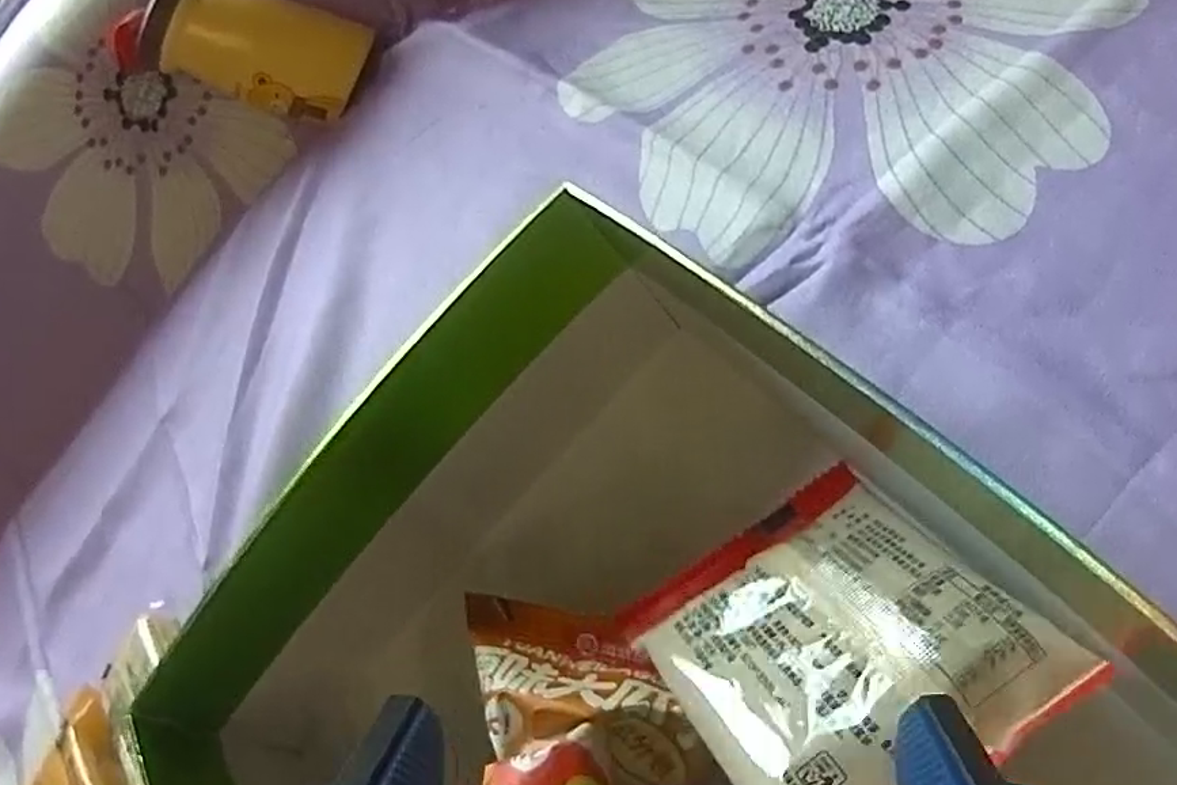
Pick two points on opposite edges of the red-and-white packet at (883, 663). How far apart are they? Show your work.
Actual size ≈ 6.7 cm
Opposite edges: (725, 772), (996, 586)
Apparent size = √((996 - 725)² + (772 - 586)²) = 329 px
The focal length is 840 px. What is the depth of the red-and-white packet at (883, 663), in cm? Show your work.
Depth = focal length × actual size / apparent size = 840 × 6.7 / 329 = 17.1 cm
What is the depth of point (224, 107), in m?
0.435
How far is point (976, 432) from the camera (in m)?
0.213
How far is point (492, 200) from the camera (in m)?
0.326
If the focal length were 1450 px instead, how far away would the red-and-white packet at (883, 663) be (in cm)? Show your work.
Depth = focal length × actual size / apparent size = 1450 × 6.7 / 329 = 29.5 cm
